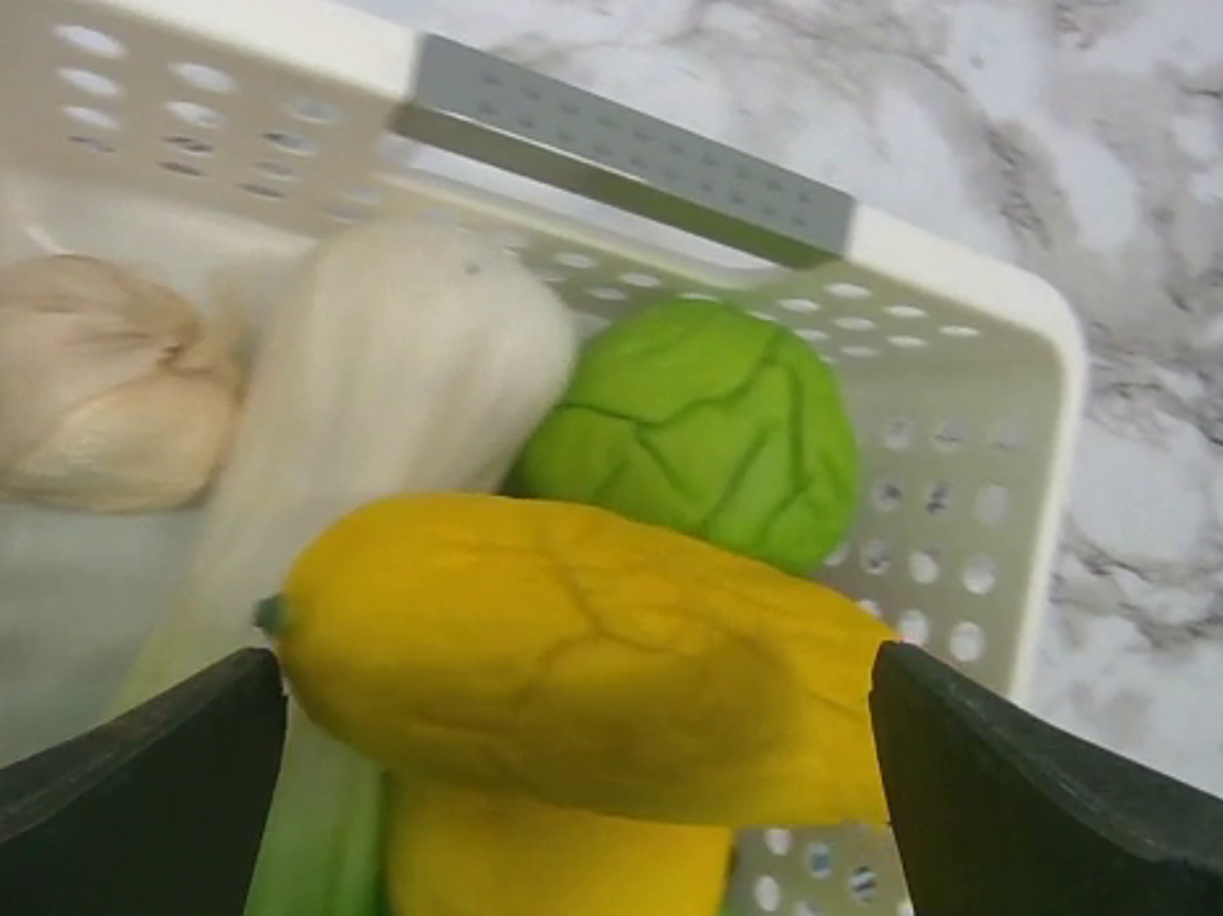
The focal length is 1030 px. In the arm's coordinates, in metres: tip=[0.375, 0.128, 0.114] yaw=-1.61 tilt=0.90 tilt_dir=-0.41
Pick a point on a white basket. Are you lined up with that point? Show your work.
White basket: pixel (64, 82)
Where the gripper would land if lowered straight down: (573, 671)
Offset right in the image ≈ -0.066 m
Offset up in the image ≈ 0.089 m
Image right, in the arm's axes = (cos(yaw), sin(yaw)) = (cos(-1.61), sin(-1.61)) = (-0.039, -0.999)
Image up, in the arm's axes = (-sin(yaw), cos(yaw)) = (0.999, -0.039)
Move = offset right · image right + offset up · image up = -0.066 · (-0.039, -0.999) + 0.089 · (0.999, -0.039) = (0.091, 0.062) m
New position = tip + move = (0.375, 0.128) + (0.091, 0.062) = (0.466, 0.190) m
Distance to move = √(0.091² + 0.062²) = 0.110 m
Lined up (within 0.02 m)? 0.110 ≥ 0.02, so no
